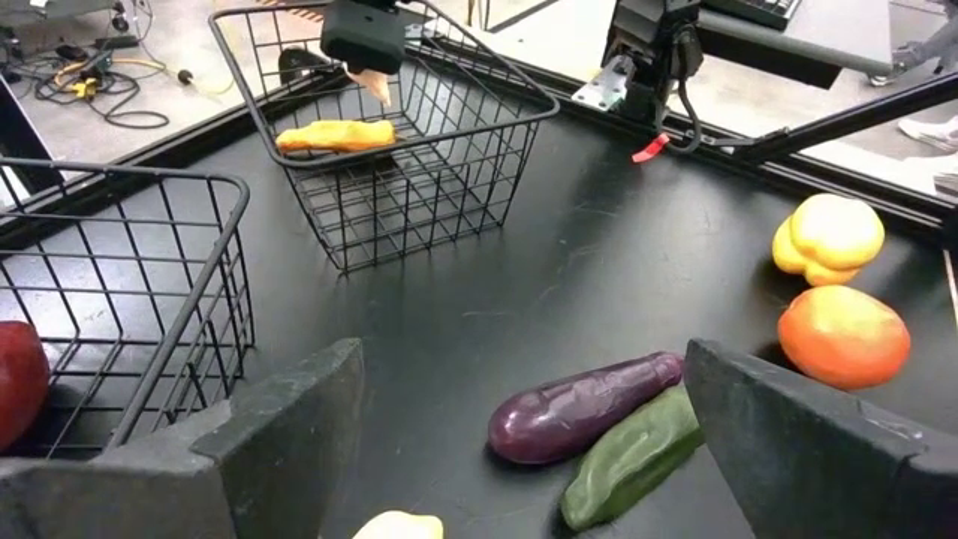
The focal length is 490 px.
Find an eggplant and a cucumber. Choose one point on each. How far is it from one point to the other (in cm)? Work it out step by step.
Eggplant: at (554, 418), depth ≈ 28.8 cm
Cucumber: at (647, 446), depth ≈ 28.4 cm
Offset across the image ≈ 5.7 cm
Depth offset = 28.8 - 28.4 = 0.4 cm
Distance = √(offset across the image² + depth offset²) = √(5.7² + 0.4²) = 5.7 cm
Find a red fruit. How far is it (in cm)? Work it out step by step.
Pixel: (24, 367)
Edge pixels: (24, 324), (24, 431)
Size in the image = 431 - 324 = 107 px
Actual size ≈ 6.2 cm
Depth = focal length × actual size / size in the image = 490 × 6.2 / 107 = 28.4 cm
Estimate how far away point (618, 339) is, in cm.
38.2
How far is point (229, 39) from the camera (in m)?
2.81
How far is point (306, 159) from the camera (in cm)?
50.9
